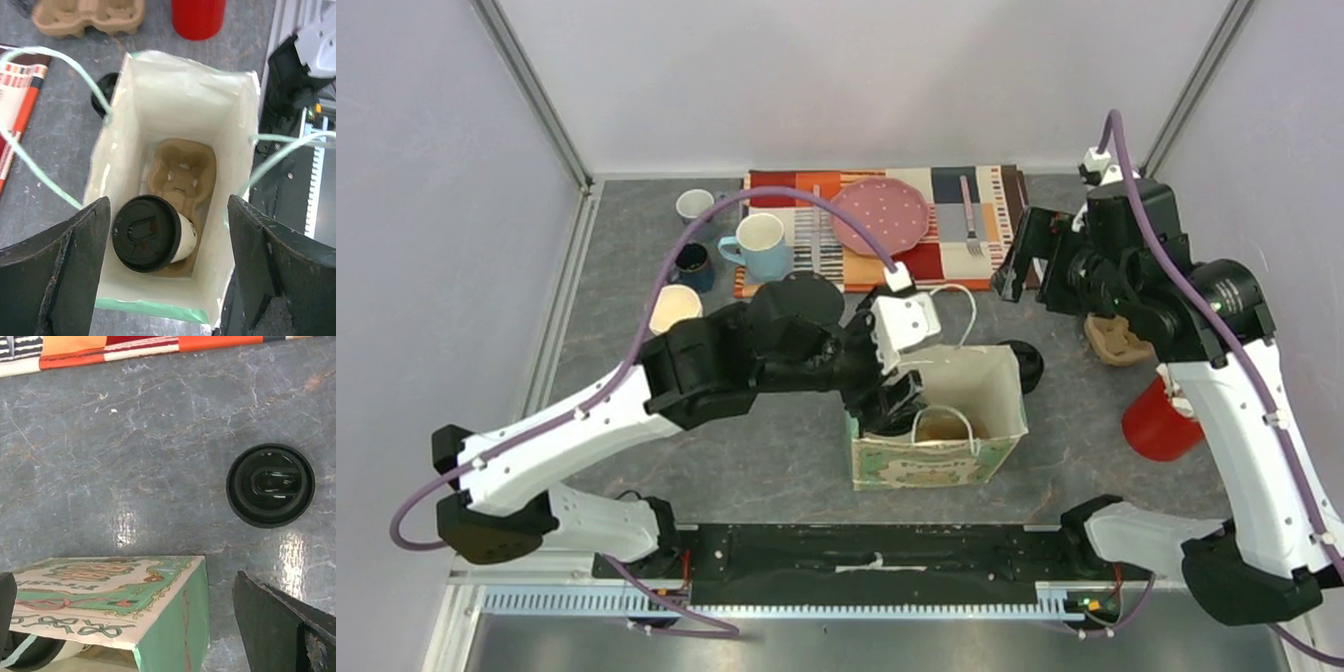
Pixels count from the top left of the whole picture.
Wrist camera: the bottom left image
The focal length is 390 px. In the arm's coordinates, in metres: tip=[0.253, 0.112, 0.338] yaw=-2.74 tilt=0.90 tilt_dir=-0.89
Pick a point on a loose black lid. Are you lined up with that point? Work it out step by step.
Loose black lid: at (270, 485)
Spot straight below the gripper: (216, 539)
Offset right in the picture ~ 0.059 m
Offset up in the picture ~ 0.057 m
Picture right, in the arm's axes = (cos(yaw), sin(yaw)) = (cos(-2.74), sin(-2.74)) = (-0.920, -0.391)
Picture up, in the arm's axes = (-sin(yaw), cos(yaw)) = (0.391, -0.920)
Move = offset right * picture right + offset up * picture up = 0.059 * (-0.920, -0.391) + 0.057 * (0.391, -0.920) = (-0.032, -0.076) m
Target = tip + move = (0.253, 0.112) + (-0.032, -0.076) = (0.221, 0.036) m
Length of the move = sqrt((-0.032)**2 + (-0.076)**2) = 0.082 m
Lined up (within 0.02 m)? 0.082 >= 0.02, so no
